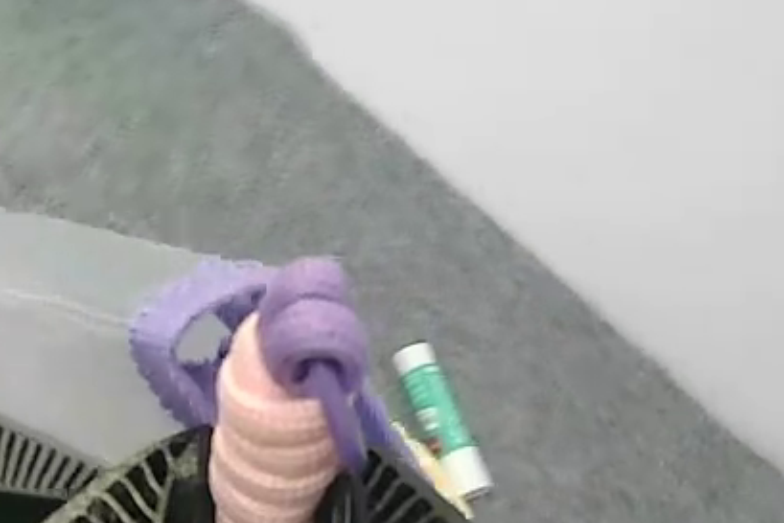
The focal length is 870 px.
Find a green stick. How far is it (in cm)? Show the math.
Location: (441, 416)
Opposite edges: (406, 345), (475, 497)
Apparent span = sqrt((475 - 406)**2 + (497 - 345)**2) = 167 px
True span ~ 8.7 cm
Distance from the camera = focal length * true span / apparent span = 870 * 8.7 / 167 = 45.3 cm
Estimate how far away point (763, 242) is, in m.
0.444
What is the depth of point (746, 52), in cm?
39.8
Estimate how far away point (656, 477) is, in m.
0.469
